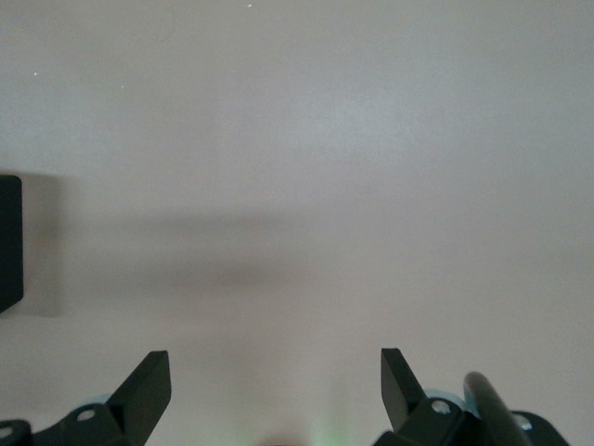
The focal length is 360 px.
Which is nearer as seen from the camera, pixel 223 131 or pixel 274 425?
pixel 223 131

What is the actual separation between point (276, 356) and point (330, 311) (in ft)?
0.43

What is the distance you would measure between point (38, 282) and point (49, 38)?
409 mm

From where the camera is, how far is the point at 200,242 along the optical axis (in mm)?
623

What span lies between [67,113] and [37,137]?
0.214 feet

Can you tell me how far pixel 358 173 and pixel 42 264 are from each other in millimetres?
575

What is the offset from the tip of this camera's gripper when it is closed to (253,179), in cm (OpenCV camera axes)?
(-6.6, -13.5, 44.1)

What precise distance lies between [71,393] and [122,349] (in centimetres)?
13.7

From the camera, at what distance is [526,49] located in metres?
0.57

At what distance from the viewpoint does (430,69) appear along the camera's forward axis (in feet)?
1.88

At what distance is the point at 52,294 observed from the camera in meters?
0.64

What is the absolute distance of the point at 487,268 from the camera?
63.0 cm

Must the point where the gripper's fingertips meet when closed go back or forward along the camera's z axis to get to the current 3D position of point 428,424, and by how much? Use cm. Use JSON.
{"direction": "back", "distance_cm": 6.5}

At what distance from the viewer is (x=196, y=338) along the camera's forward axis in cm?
65.2

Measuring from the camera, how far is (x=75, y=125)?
589 mm

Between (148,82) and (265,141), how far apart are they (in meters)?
0.21

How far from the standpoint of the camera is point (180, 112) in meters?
0.59

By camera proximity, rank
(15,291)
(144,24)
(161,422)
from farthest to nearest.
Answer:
(161,422), (15,291), (144,24)

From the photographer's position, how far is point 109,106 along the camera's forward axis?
0.58 meters

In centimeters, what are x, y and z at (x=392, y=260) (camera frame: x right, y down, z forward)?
(16.2, 6.3, 62.8)

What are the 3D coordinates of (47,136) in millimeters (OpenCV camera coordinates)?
(-419, -147, 592)

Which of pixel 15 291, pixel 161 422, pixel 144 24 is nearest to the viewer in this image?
pixel 144 24

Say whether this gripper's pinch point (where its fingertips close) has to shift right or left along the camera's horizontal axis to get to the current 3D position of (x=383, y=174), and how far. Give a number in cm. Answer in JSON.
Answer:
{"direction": "right", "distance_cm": 15.2}

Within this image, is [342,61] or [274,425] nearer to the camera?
[342,61]

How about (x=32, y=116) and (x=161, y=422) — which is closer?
(x=32, y=116)

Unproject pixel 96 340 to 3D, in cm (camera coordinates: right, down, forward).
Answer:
(-37.0, 21.2, 65.1)

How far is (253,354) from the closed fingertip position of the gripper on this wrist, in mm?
530
